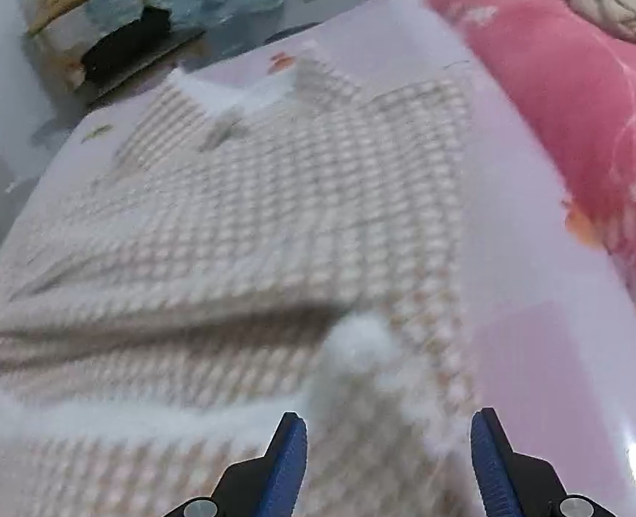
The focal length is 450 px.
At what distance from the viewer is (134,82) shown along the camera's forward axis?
3.545 feet

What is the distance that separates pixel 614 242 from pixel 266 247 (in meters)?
0.194

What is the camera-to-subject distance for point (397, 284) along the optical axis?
0.187 metres

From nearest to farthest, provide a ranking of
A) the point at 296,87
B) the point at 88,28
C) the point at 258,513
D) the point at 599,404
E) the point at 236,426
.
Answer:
the point at 258,513, the point at 599,404, the point at 236,426, the point at 296,87, the point at 88,28

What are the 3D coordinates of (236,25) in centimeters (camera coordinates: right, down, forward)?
(-33.9, -89.3, 155.0)

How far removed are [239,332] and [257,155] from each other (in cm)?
13.9

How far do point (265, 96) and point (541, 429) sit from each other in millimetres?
371

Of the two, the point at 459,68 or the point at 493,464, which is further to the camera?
the point at 459,68

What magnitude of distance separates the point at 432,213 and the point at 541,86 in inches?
7.04

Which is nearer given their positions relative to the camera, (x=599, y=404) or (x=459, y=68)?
(x=599, y=404)

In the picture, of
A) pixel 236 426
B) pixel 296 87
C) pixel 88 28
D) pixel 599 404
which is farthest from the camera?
pixel 88 28

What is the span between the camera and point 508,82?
33.0 centimetres

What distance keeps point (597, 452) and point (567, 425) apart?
0.056 feet

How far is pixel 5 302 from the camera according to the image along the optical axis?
1.022ft

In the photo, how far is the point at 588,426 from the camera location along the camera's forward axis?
0.145m

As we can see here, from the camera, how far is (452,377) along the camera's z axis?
151 mm

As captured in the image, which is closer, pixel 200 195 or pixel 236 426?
pixel 236 426

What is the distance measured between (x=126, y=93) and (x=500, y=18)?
1.010 meters

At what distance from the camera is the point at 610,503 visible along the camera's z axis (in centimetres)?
12.3

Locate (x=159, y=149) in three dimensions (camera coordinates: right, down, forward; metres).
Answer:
(-0.154, -0.106, 0.406)

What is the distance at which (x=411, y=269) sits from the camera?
0.630 feet

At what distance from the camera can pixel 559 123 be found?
0.270m

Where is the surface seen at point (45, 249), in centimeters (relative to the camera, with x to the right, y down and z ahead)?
(-22.7, -1.5, 32.3)
